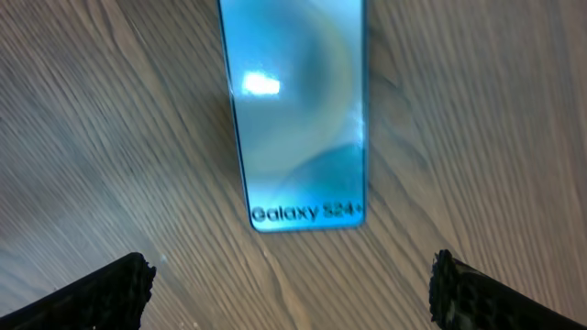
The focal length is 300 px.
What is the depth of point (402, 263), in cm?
21.2
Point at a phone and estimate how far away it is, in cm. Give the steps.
Position in the image: (294, 41)
Opposite edges: (233, 116), (366, 111)
Apparent size = sqrt((366 - 233)^2 + (116 - 111)^2) = 133 px
Physical size ≈ 7.5 cm
Distance = focal length * physical size / apparent size = 300 * 7.5 / 133 = 16.9 cm
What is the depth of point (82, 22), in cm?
16.2
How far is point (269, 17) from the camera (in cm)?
15.2
